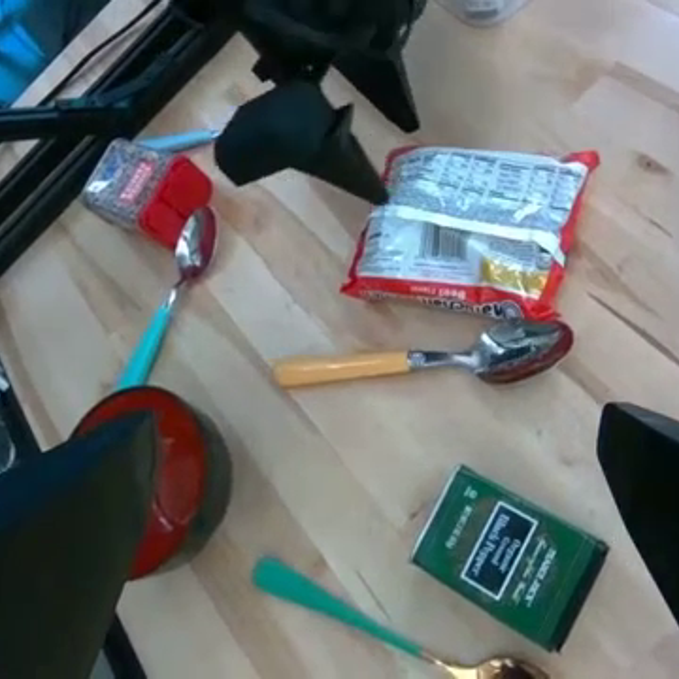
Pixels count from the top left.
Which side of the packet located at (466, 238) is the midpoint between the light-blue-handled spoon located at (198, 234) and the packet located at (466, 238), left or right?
left
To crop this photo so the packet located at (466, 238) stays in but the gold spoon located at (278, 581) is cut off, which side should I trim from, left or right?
left
